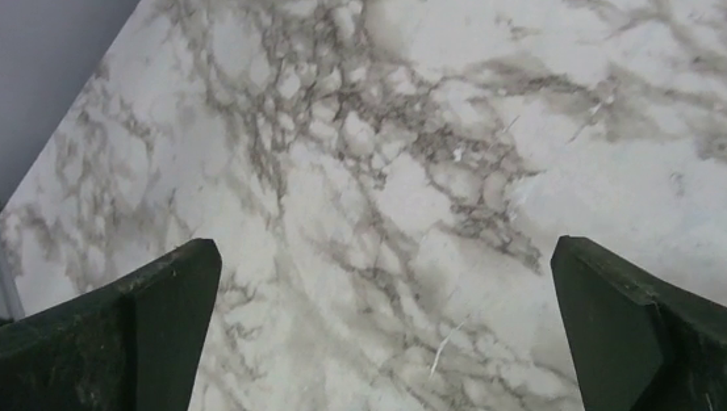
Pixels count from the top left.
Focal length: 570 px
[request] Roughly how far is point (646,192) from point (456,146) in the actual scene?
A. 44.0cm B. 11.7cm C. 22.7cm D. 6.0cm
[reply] B
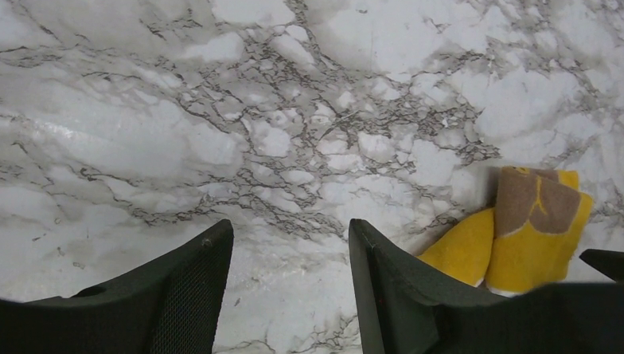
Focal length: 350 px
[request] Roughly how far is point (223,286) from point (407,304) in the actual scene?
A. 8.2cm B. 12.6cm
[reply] A
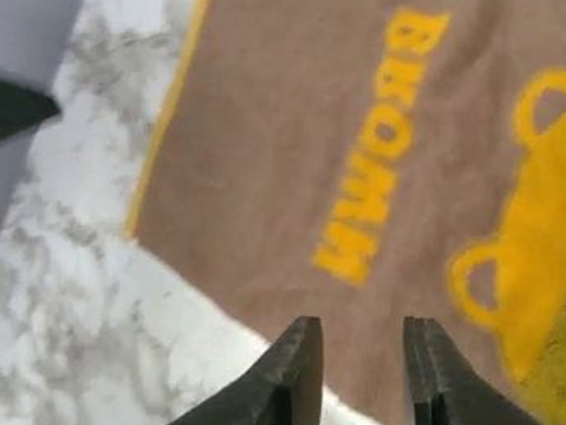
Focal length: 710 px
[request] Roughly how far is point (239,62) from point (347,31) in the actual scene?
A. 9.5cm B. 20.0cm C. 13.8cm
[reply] A
